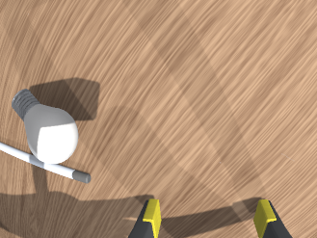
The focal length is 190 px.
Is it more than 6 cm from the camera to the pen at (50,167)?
yep

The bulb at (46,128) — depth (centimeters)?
9 cm

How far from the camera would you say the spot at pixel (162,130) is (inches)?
4 in

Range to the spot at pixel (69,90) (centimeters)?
12 cm

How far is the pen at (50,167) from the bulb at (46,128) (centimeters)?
5 cm

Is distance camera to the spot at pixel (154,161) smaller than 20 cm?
yep

